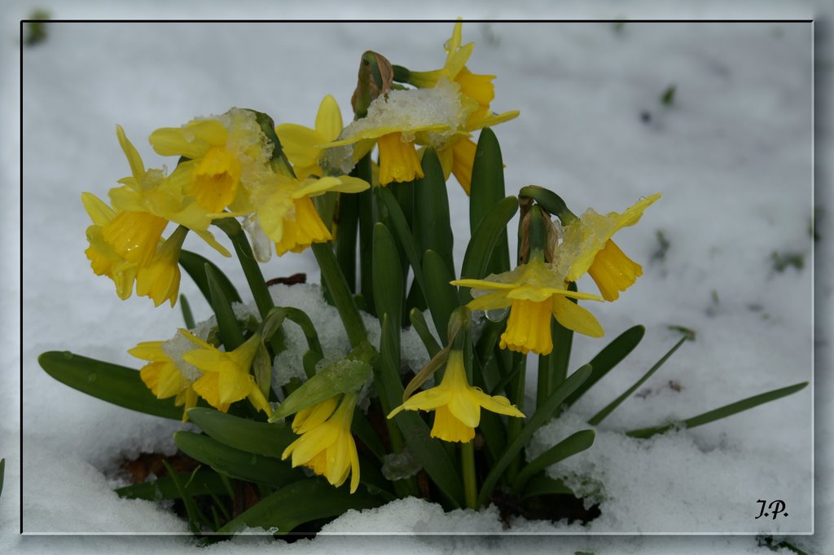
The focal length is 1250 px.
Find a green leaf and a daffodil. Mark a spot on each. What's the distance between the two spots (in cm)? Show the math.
Green leaf: pixel (414, 421), depth ≈ 43.4 cm
Daffodil: pixel (471, 94), depth ≈ 44.0 cm
Gap in the image plane ≈ 11.6 cm
Depth gap = 44.0 − 43.4 = 0.6 cm
Total distance = √(gap in the image plane² + depth gap²) = √(11.6² + 0.6²) = 11.6 cm
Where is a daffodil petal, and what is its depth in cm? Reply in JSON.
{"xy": [576, 317], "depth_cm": 40.3}
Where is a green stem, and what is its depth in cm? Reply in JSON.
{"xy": [519, 403], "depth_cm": 47.8}
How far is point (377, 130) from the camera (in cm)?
40.4
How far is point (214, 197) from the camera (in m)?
0.389
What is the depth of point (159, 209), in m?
0.394
